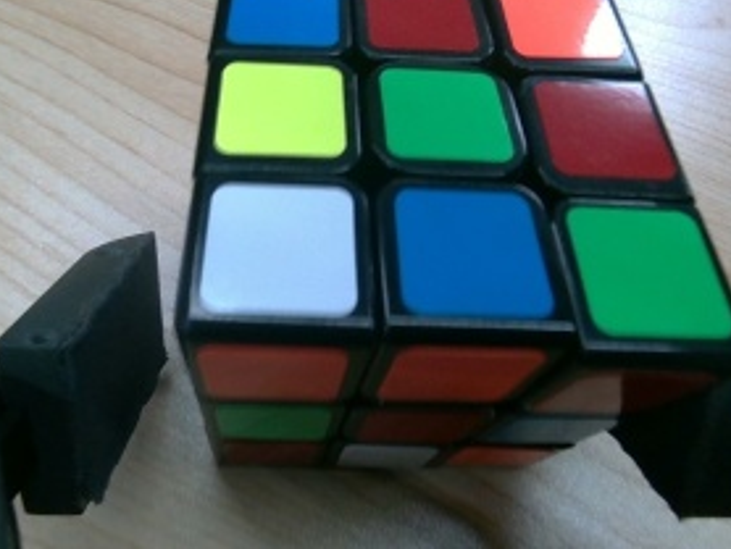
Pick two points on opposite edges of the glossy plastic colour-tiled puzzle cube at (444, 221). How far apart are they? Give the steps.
Physical size: about 5.1 cm
Opposite edges: (190, 221), (700, 221)
Size in pixels = 700 - 190 = 510 px
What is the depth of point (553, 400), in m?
0.061
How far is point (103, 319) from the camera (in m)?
0.069
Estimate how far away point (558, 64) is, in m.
0.067
